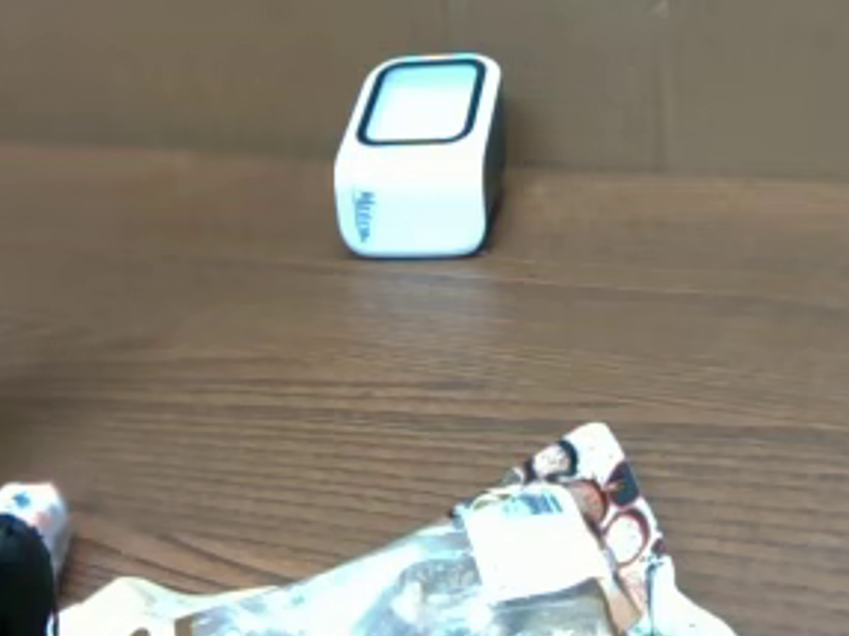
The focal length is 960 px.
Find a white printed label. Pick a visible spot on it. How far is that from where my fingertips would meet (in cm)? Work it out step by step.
Where the fingertips would meet: pixel (513, 567), depth ≈ 9.5 cm
White printed label: pixel (533, 542), depth ≈ 30.9 cm
Ahead = object depth − fingertip depth = 30.9 − 9.5 = 21.4 cm
Right of the fingertips ≈ 0.6 cm
Down from the fingertips ≈ 7.1 cm
Distance = √(ahead² + right² + down²) = √(21.4² + 0.6² + 7.1²) = 22.6 cm
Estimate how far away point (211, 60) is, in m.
0.766
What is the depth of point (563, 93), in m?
0.656
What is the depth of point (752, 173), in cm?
62.9
